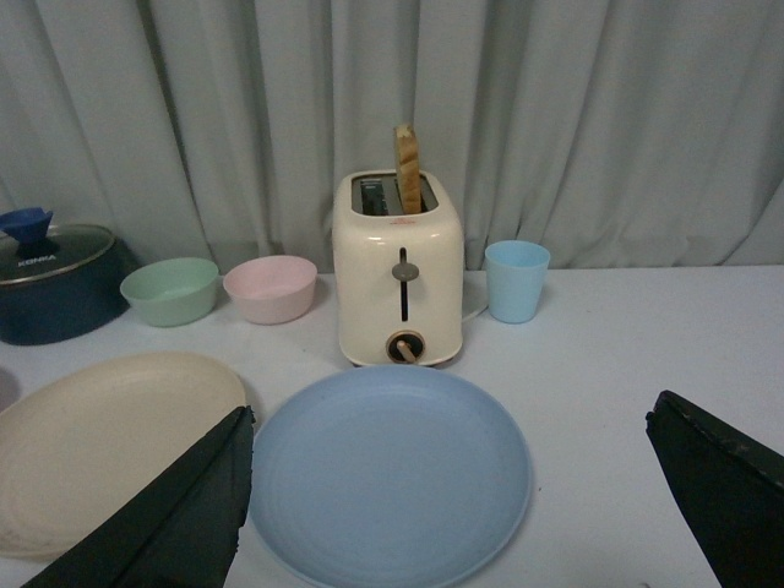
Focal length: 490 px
Prompt: How long is the cream toaster at pixel (398, 262), as best you can tell? I need it in inches. A rough figure will do.
Response: 8 inches.

Prompt: what is distance of the blue plate at pixel (393, 468) to the camera
I need it in inches. A rough figure will do.
Response: 16 inches.

Prompt: What's the minimum gripper opening that fits around the cream toaster at pixel (398, 262)? I need it in inches. A rough figure will do.
Response: 5 inches.

Prompt: Pick the farther one: the pink bowl at pixel (262, 281) or the cream-beige plate at pixel (88, 440).
Response: The pink bowl.

Prompt: Estimate the distance from the camera to the cream toaster at pixel (398, 262). I need it in inches. A rough figure will do.
Response: 18 inches.

